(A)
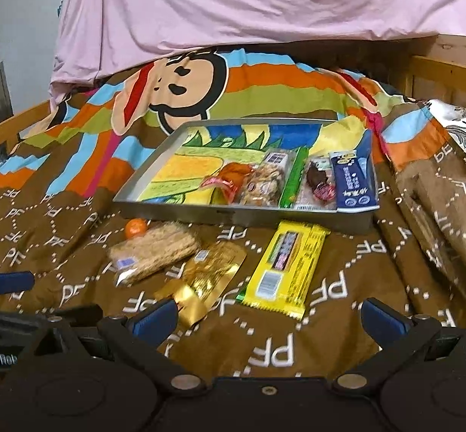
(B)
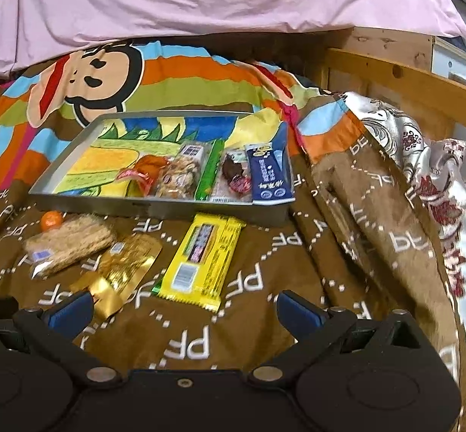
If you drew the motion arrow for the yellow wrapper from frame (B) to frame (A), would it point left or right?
right
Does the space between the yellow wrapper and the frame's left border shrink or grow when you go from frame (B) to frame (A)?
grow
